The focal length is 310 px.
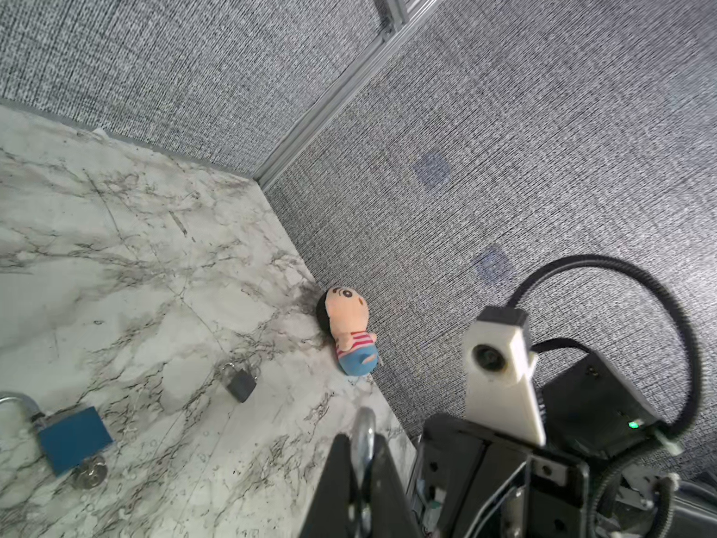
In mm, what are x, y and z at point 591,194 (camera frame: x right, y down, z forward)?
(441, -132, 594)

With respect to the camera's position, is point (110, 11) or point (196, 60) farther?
point (196, 60)

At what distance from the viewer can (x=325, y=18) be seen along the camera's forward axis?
0.591 metres

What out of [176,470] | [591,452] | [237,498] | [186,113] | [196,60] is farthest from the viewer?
[186,113]

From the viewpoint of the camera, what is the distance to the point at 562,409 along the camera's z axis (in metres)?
0.244

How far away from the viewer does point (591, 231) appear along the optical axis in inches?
23.49

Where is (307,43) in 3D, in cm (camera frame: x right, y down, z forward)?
(-10.0, -41.0, 61.3)

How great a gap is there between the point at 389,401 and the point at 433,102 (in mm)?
651

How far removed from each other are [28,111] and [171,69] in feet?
0.639

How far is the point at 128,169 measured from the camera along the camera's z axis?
1.518ft

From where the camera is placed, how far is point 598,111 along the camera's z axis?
586 millimetres

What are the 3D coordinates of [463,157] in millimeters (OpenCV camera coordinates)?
(224, -222, 669)

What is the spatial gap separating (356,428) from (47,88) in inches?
23.24

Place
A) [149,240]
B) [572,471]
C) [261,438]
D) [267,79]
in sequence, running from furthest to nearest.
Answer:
[267,79] > [149,240] > [261,438] > [572,471]

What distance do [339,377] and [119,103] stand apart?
0.556m

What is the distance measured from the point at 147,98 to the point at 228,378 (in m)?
0.442

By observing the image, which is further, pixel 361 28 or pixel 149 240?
pixel 361 28

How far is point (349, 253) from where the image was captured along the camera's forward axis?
770 millimetres

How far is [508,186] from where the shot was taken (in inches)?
25.26

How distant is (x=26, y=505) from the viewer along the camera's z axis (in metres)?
0.212

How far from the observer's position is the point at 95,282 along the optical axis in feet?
1.092

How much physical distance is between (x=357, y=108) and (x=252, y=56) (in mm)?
261
